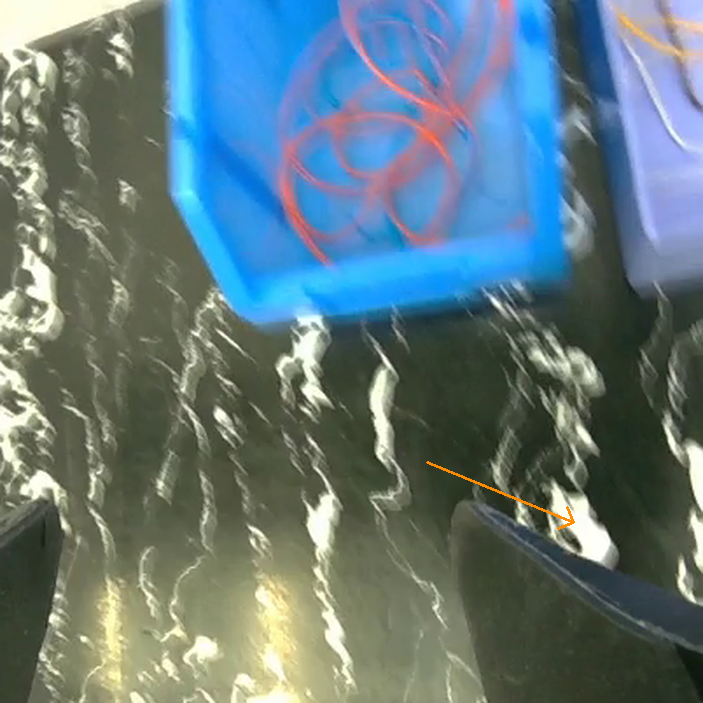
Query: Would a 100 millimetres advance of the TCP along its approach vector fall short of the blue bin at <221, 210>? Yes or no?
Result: yes
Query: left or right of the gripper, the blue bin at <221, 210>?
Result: left
